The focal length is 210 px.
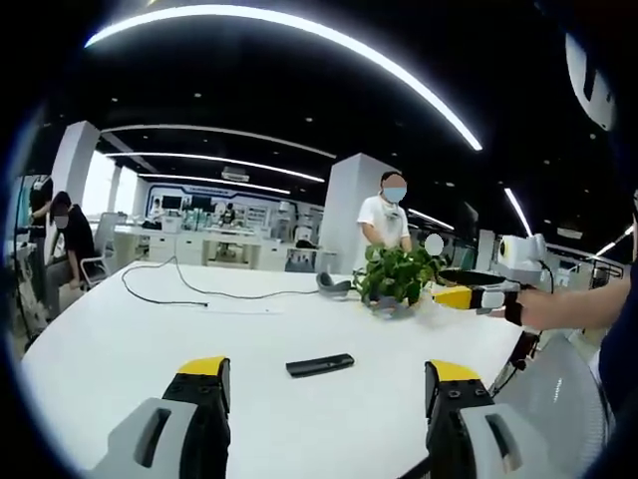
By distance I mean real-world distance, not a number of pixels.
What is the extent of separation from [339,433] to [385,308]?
55.6cm

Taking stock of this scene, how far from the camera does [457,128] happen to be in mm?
1561

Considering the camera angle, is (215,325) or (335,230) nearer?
(215,325)

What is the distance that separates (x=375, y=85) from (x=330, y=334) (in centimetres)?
226.9

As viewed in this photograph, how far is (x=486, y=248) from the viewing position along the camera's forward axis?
16.872 ft

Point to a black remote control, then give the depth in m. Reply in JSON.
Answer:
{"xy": [320, 365], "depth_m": 0.387}

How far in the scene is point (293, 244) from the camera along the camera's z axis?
3117mm

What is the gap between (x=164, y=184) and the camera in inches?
158.99

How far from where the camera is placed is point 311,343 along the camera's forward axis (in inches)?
19.59

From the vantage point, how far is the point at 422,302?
2.359ft

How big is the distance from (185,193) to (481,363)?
6124 mm

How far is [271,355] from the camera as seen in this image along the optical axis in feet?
1.344

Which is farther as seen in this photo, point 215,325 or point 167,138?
point 167,138

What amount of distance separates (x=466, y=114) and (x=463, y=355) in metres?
2.297

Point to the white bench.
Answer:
(120, 339)

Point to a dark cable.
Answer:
(224, 294)

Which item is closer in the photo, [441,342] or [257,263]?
[441,342]

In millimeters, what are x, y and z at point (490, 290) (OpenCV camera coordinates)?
(204, 39, 207)

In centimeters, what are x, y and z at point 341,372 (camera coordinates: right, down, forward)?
(2.4, 23.3, 39.2)

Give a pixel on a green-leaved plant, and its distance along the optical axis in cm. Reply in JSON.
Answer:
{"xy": [397, 274], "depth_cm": 82.2}

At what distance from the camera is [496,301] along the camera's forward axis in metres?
0.206

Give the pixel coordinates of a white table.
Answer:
(150, 339)
